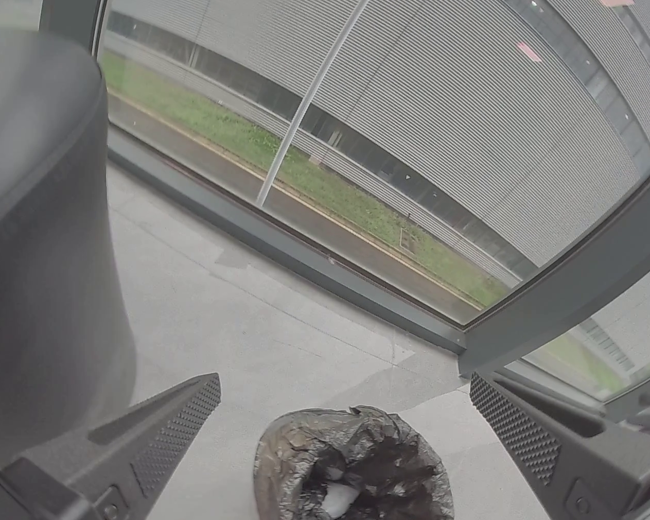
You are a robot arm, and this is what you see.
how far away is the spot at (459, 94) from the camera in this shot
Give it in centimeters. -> About 41.8 centimeters
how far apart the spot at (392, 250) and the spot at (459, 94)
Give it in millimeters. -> About 399 millimeters
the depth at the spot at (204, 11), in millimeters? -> About 397 millimeters
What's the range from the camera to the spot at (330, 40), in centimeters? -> About 40.8 centimeters
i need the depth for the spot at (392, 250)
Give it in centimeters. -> About 68.4 centimeters
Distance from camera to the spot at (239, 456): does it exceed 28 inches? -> No
